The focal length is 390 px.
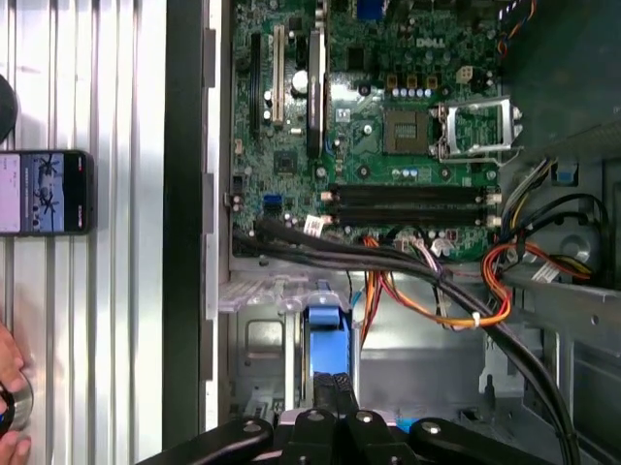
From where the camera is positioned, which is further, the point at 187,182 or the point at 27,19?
the point at 27,19

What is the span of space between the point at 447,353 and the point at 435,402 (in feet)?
0.16

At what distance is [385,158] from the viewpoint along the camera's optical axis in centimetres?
35.1

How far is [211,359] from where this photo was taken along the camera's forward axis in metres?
0.20

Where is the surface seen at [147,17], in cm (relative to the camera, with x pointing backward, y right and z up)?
(-36.4, -15.6, 21.0)

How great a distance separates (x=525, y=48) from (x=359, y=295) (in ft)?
0.83

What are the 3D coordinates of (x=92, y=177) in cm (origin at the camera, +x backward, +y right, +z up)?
(-35.8, -20.5, 5.6)

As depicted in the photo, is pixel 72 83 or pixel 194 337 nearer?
pixel 194 337

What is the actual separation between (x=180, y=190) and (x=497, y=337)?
23.4 cm

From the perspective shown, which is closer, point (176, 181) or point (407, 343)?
point (176, 181)

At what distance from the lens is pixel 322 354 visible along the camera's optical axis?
209 millimetres

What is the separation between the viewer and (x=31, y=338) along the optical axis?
36.1 cm

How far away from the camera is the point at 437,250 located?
33.9 centimetres

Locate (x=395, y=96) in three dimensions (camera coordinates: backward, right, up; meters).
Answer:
(-0.350, 0.077, 0.129)

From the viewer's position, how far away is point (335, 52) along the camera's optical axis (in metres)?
0.35

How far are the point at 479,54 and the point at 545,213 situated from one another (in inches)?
6.38

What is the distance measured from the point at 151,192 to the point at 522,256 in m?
0.33

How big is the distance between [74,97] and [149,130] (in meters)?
0.08

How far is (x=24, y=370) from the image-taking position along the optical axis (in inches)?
14.21

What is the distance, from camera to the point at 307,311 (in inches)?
8.39

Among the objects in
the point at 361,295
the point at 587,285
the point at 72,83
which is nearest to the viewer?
the point at 361,295

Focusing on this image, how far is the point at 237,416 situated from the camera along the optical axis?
0.34 meters

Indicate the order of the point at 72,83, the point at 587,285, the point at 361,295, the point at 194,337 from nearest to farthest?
the point at 194,337
the point at 361,295
the point at 587,285
the point at 72,83
